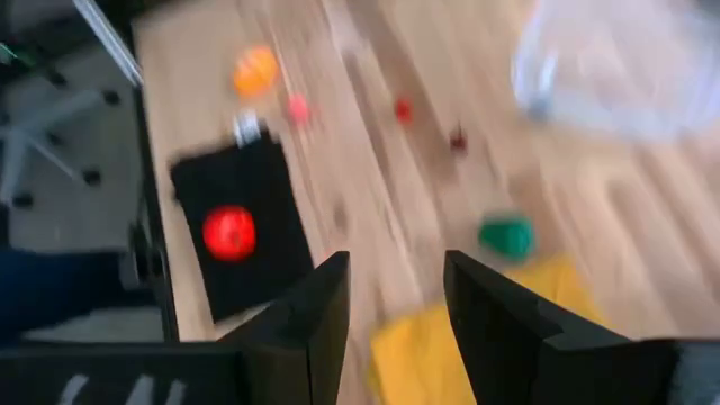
The straight-line distance between the gripper tips and the red ball at [228, 228] is 36.1 cm.
